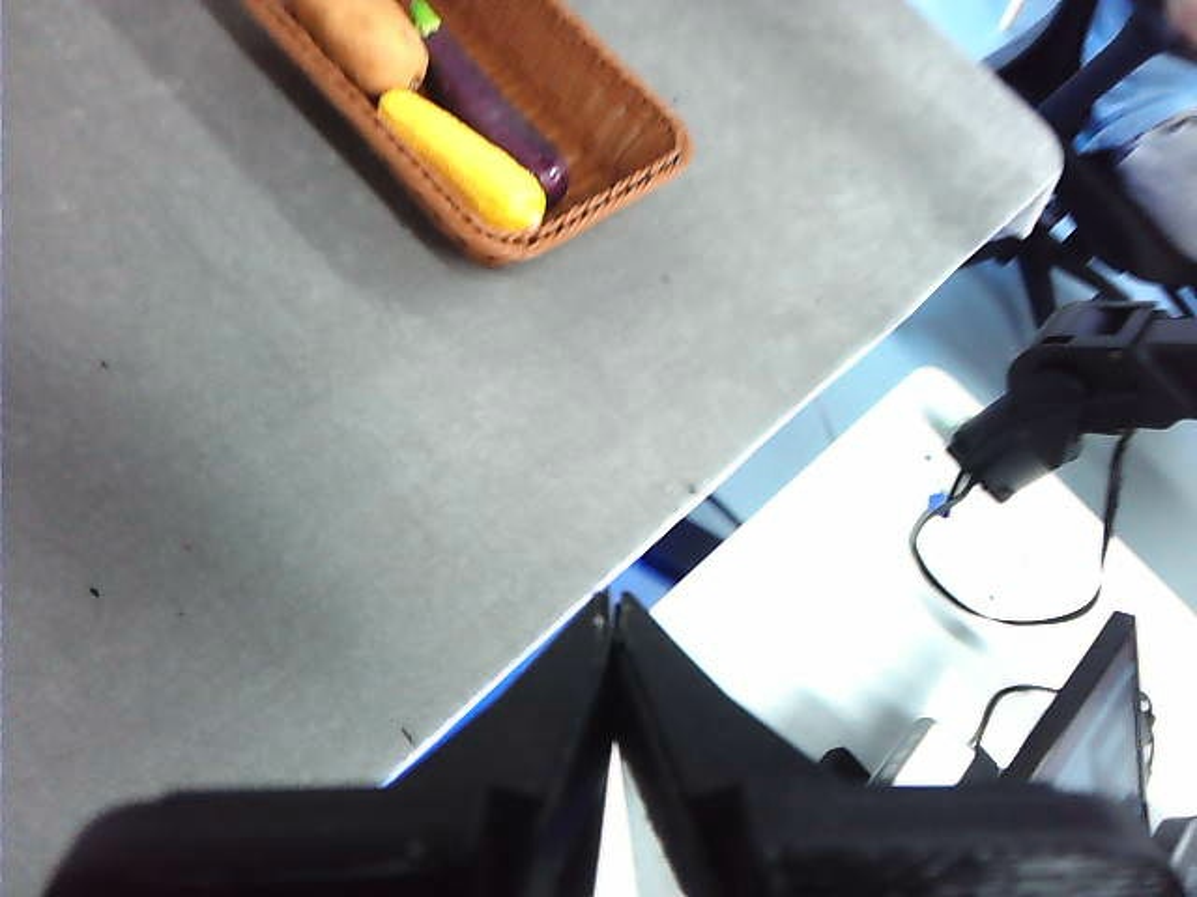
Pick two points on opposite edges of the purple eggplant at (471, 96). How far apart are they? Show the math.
Actual size ≈ 13.7 cm
Edge pixels: (424, 42), (560, 197)
Apparent size = √((560 - 424)² + (197 - 42)²) = 206 px
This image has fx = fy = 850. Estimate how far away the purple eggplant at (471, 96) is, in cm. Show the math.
Depth = focal length × actual size / apparent size = 850 × 13.7 / 206 = 56.5 cm
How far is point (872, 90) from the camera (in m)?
0.771
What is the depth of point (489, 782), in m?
0.078
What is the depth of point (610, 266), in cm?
57.8
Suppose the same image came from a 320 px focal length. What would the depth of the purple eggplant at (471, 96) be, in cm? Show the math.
Depth = focal length × actual size / apparent size = 320 × 13.7 / 206 = 21.3 cm
